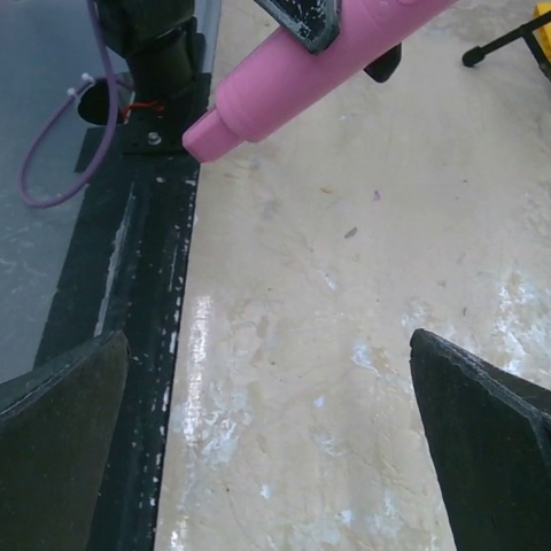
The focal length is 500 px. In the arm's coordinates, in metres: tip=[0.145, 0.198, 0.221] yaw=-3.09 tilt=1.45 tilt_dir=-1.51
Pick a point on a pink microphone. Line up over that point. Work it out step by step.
Pink microphone: at (284, 77)
Going straight down, the gripper lands at: (306, 518)
Error right in the picture ≈ 0.010 m, ignoring height (the point only appears left of the landing spot because of the viewpoint)
Error up in the picture ≈ 0.112 m
Picture right, in the arm's axes = (cos(yaw), sin(yaw)) = (cos(-3.09), sin(-3.09)) = (-0.999, -0.052)
Picture up, in the arm's axes = (-sin(yaw), cos(yaw)) = (0.052, -0.999)
Move = error right · picture right + error up · picture up = 0.010 · (-0.999, -0.052) + 0.112 · (0.052, -0.999) = (-0.004, -0.112) m
New position = tip + move = (0.145, 0.198) + (-0.004, -0.112) = (0.141, 0.086) m
Length of the move = √((-0.004)² + (-0.112)²) = 0.112 m
Lined up before the move (within 0.02 m)? 0.112 ≥ 0.02, so no
